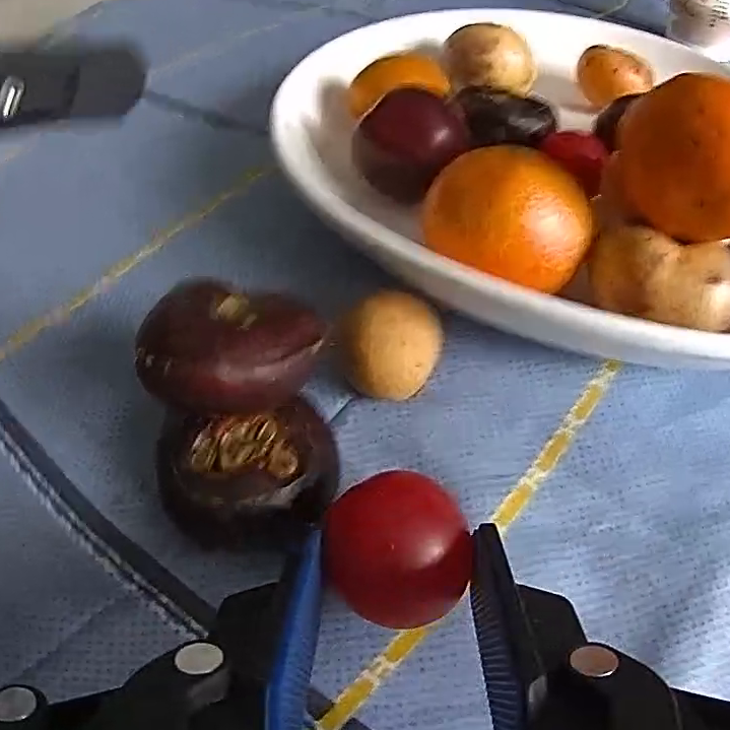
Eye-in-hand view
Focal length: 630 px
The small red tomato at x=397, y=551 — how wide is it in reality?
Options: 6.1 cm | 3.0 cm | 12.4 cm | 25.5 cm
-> 3.0 cm
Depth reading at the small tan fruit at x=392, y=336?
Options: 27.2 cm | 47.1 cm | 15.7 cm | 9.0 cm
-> 15.7 cm
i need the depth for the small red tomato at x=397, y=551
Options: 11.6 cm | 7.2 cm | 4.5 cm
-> 11.6 cm
